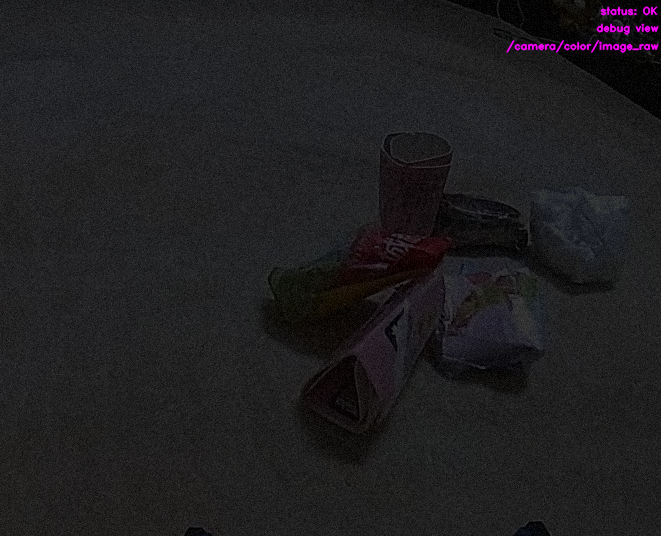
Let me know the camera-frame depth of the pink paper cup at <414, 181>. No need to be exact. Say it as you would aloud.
Ten inches
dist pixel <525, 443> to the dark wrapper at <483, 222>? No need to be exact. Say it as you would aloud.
Five inches
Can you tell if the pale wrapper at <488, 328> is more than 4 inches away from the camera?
Yes
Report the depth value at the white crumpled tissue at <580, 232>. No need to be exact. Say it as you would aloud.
Eleven inches
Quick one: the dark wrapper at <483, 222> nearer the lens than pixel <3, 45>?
Yes
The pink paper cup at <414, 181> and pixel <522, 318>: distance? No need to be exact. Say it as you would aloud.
Three inches
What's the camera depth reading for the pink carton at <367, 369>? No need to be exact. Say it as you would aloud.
Seven inches
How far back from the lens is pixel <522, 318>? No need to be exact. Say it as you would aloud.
Nine inches
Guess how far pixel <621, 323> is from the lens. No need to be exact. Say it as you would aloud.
Eleven inches
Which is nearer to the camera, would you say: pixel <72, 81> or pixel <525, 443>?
Pixel <525, 443>
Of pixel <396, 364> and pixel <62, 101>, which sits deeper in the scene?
Pixel <62, 101>
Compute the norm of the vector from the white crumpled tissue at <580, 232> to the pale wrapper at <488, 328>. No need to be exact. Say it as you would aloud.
Four inches
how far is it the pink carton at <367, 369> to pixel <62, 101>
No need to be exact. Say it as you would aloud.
Twelve inches
